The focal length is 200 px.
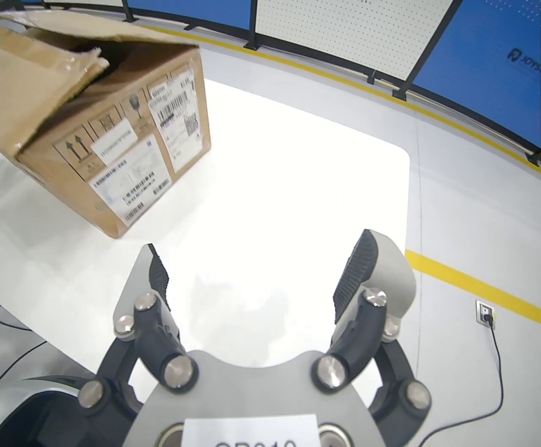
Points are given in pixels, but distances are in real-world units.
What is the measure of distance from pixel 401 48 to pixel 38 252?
97.41 inches

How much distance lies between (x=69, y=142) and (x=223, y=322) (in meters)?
0.24

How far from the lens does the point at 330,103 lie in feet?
5.38

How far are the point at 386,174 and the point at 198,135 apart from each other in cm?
35.8

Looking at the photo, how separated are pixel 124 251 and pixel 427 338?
3.565ft

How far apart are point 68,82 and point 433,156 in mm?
1903

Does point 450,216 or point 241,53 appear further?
point 241,53

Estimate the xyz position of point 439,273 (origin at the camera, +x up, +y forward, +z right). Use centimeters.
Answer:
(-26.1, 92.9, 84.9)

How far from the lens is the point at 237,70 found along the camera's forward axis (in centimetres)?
177.7

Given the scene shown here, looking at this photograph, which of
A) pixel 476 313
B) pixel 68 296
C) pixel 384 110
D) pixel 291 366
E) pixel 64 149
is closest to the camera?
pixel 291 366

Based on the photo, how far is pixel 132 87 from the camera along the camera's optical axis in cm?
20.3

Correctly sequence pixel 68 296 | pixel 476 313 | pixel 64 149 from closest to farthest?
pixel 64 149 < pixel 68 296 < pixel 476 313

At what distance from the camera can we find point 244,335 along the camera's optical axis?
0.793 ft

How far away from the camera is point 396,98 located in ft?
5.84

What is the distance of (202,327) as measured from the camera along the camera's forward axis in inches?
9.49

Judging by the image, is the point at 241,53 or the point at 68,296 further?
the point at 241,53

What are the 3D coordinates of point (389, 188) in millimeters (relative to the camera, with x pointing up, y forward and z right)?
(56, 378, 241)

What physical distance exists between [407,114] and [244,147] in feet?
6.44

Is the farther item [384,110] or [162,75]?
[384,110]

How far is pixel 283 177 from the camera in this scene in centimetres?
36.1

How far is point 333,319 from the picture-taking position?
256mm

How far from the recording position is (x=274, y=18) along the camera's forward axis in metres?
1.78

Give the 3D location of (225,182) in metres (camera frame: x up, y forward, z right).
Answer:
(0.060, 0.345, -0.062)
